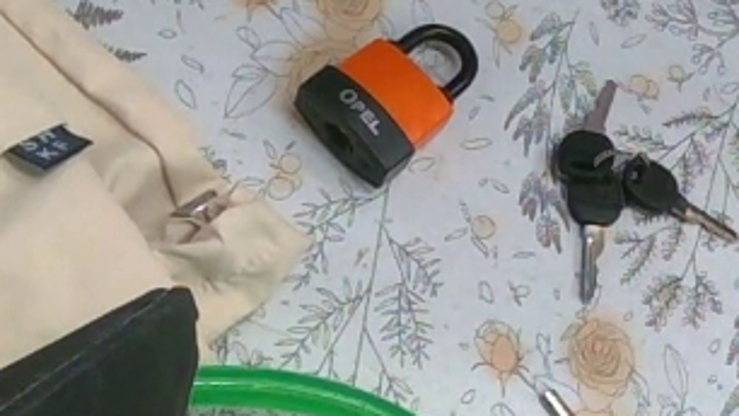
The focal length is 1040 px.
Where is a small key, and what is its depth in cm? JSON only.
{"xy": [650, 185], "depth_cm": 41.8}
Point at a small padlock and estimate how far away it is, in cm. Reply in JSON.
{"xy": [373, 100], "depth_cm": 37.6}
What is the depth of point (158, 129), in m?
0.353
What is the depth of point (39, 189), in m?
0.312
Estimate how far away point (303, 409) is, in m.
0.327
